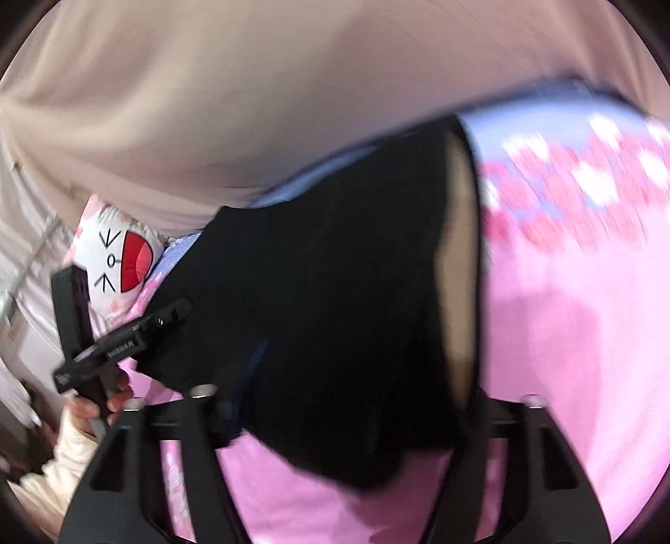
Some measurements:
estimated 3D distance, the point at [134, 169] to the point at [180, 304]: 28 centimeters
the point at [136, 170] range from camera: 30 centimeters
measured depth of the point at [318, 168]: 30 centimeters
